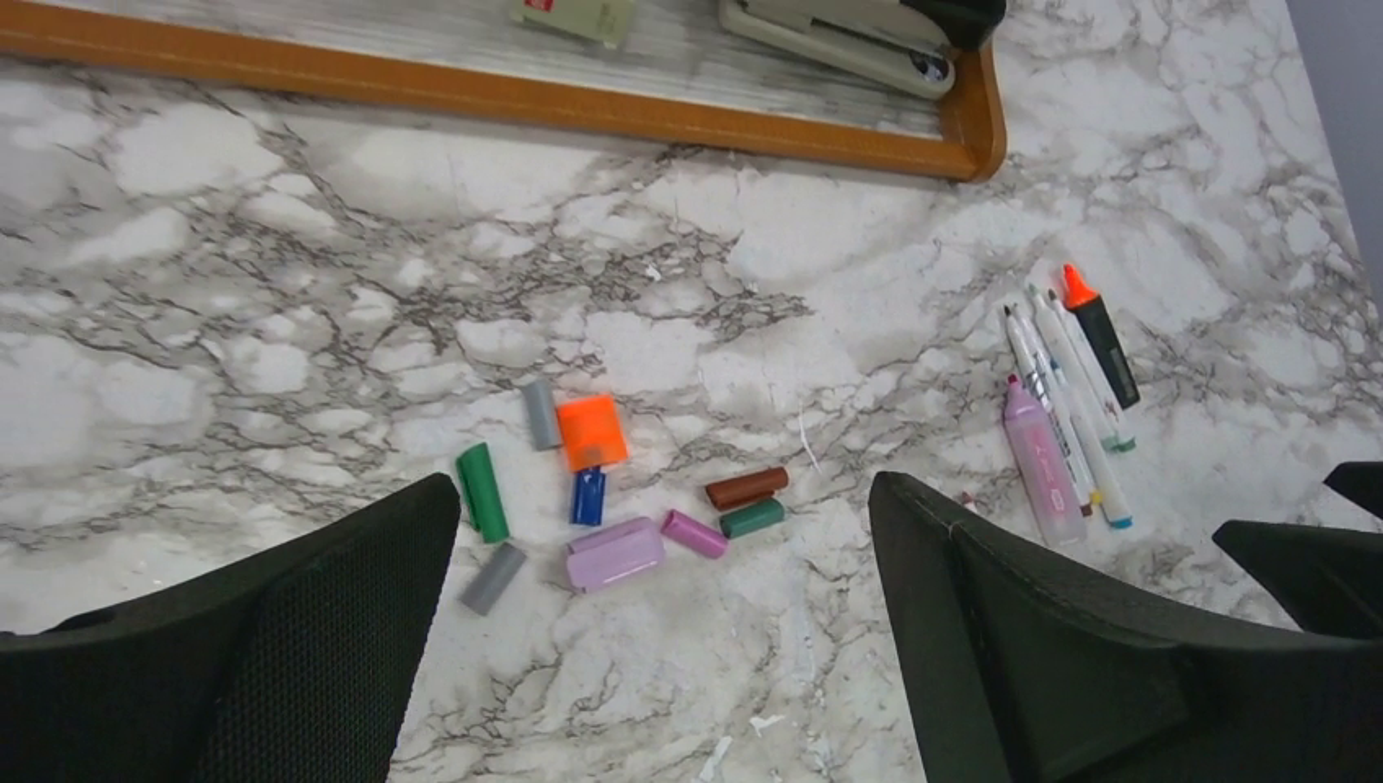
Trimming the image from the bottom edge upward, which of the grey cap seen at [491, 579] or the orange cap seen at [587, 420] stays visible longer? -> the orange cap
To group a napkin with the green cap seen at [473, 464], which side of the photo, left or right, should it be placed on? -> left
